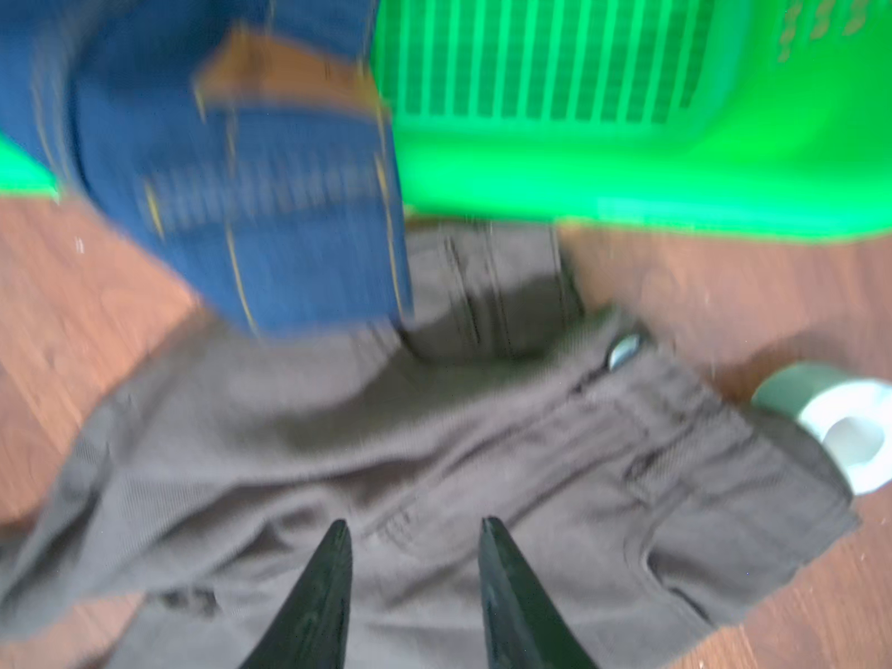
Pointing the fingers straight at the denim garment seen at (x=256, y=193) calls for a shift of 0.040 m to the left and 0.075 m up.
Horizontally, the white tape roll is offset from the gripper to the right.
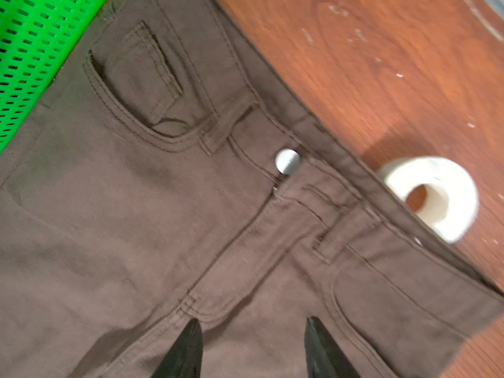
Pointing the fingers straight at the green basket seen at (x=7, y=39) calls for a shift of 0.172 m to the left and 0.109 m up.
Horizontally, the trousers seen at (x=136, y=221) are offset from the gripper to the left.
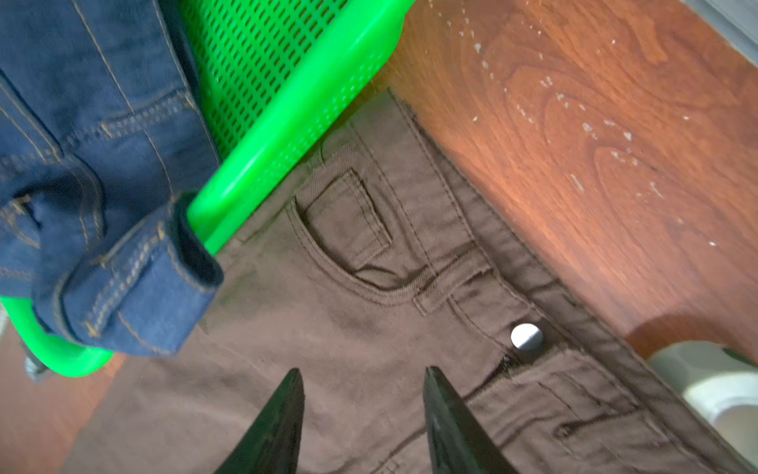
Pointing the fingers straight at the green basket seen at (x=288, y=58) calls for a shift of 0.059 m to the left and 0.108 m up.
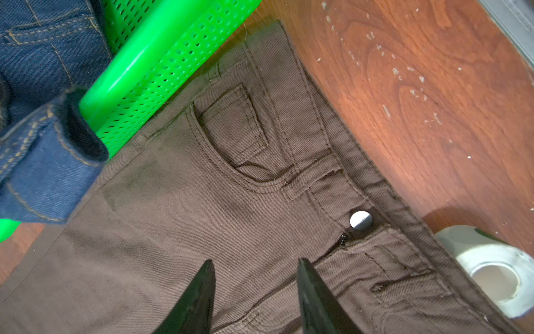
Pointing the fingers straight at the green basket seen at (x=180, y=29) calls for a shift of 0.047 m to the left and 0.105 m up.
